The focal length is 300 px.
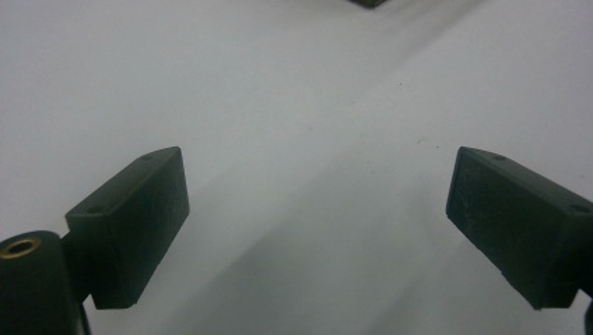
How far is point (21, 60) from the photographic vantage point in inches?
8.08

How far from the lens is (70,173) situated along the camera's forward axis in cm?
14.4

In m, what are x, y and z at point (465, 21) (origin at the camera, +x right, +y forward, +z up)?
(0.107, 0.191, 0.093)

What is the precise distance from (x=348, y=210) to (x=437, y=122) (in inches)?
2.56

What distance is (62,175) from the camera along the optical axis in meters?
0.144

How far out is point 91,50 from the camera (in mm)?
206

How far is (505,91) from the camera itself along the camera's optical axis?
153 millimetres

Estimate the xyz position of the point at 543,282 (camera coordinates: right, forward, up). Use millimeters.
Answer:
(54, 66, -25)

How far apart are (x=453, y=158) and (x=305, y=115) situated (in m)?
0.072

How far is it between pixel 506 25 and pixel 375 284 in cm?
18.3

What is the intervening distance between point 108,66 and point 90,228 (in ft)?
0.566

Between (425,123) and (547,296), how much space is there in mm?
93

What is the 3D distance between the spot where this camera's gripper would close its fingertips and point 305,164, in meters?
0.026

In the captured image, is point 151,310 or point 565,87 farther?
point 565,87

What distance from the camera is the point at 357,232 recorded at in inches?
4.58

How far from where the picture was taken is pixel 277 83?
0.171 meters

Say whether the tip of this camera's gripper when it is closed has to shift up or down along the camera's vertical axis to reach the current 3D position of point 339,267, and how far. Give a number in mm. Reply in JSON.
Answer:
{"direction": "down", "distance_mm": 34}

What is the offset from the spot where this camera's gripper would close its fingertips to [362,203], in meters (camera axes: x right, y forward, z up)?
(0.017, 0.012, -0.012)

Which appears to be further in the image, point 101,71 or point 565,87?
point 101,71

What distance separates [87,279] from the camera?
2.52 inches

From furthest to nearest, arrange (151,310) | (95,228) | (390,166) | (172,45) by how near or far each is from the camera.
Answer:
(172,45)
(390,166)
(151,310)
(95,228)

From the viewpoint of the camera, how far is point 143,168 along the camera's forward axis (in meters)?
0.081

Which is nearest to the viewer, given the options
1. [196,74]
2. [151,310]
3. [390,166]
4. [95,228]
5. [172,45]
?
[95,228]

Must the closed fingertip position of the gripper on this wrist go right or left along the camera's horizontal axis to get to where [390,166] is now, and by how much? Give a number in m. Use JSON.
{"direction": "right", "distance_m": 0.031}

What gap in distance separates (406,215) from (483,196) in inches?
1.50

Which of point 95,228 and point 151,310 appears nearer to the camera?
point 95,228

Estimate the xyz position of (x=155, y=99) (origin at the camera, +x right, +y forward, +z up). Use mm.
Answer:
(-80, 171, 39)
